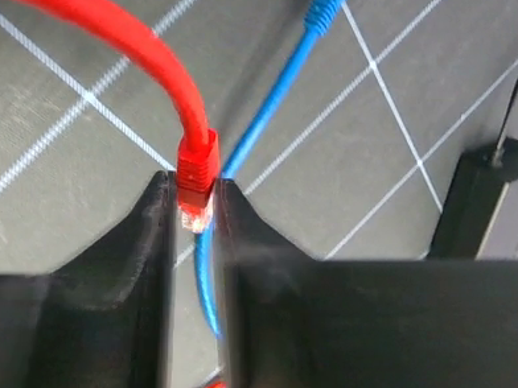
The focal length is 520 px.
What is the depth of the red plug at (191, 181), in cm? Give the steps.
Real size ≈ 1.0 cm
Opposite edges: (176, 181), (214, 181)
Apparent size = 214 − 176 = 38 px
Distance = focal length × real size / apparent size = 520 × 1.0 / 38 = 13.7 cm
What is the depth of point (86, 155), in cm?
20.5
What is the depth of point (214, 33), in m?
0.209
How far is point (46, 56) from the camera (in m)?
0.178
